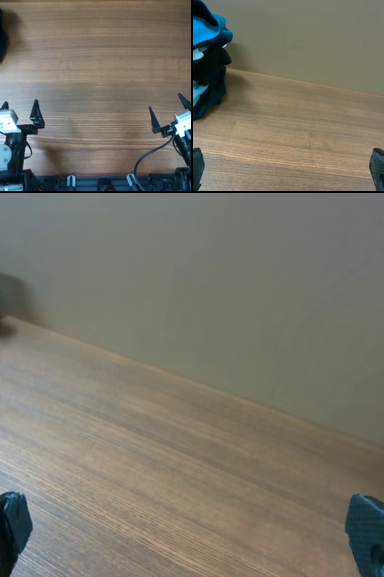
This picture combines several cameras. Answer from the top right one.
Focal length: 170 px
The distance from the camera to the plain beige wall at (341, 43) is 56.4 cm.
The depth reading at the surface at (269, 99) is 48.1 cm.
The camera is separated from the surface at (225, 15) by 52.4 cm.
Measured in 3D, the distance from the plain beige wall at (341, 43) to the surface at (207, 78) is 41.9 cm.
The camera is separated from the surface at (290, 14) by 51.9 cm.
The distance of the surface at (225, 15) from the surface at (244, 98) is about 27.3 cm.
